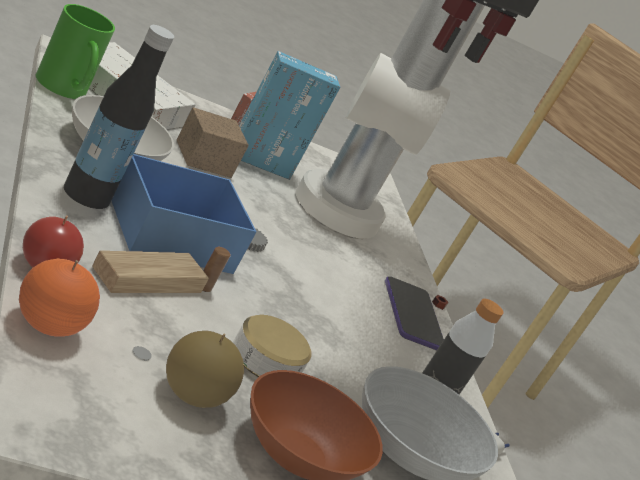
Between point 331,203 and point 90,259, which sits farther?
point 331,203

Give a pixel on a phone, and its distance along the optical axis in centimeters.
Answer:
(414, 313), 157.5 centimeters

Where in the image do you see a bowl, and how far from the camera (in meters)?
[427, 425], 1.348 meters

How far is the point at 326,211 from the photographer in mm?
1678

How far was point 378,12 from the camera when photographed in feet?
18.091

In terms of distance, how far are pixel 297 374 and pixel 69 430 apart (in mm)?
269

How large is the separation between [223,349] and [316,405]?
0.143 meters

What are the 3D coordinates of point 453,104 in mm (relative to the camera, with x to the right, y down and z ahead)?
(551, -559, 4833)

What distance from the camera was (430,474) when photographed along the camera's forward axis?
1.224 meters

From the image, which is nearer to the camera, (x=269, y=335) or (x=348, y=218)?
(x=269, y=335)

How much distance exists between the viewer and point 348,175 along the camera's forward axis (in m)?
1.682

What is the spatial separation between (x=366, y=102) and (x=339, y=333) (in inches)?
13.89

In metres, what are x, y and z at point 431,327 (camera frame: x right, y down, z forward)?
(0.149, 0.117, 1.565)

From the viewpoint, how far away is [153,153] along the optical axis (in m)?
1.587

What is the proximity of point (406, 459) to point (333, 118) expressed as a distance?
2.848 meters

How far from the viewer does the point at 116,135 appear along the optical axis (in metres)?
1.367

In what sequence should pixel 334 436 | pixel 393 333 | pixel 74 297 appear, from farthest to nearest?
pixel 393 333, pixel 334 436, pixel 74 297

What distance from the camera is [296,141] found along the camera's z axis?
1.736m

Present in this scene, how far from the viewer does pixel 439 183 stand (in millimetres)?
2599
